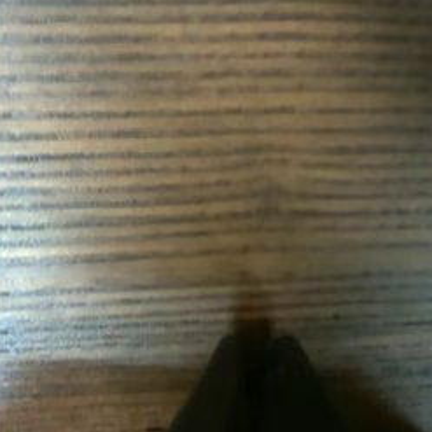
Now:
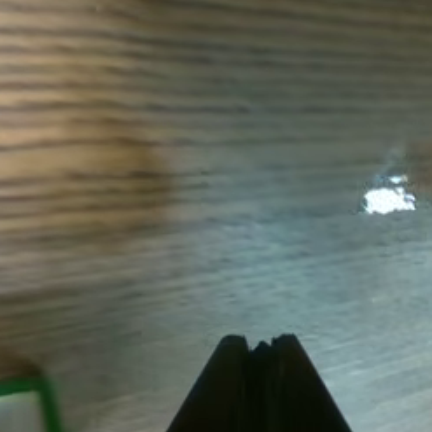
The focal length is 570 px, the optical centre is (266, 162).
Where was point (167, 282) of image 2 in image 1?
out of view
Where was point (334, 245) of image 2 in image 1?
out of view
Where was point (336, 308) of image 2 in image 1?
out of view
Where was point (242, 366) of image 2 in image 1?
on the gripper
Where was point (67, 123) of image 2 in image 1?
out of view
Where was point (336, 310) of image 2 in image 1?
out of view
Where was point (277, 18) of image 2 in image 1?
out of view
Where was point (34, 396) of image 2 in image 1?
out of view
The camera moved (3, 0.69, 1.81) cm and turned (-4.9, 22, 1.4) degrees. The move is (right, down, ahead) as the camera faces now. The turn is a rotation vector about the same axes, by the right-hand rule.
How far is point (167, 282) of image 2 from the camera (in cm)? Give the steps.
Same point in image 1: out of view, so can't triangulate
Depth ≈ 11.0 cm
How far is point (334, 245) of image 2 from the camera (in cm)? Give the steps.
Same point in image 1: out of view, so can't triangulate
Depth ≈ 12.7 cm
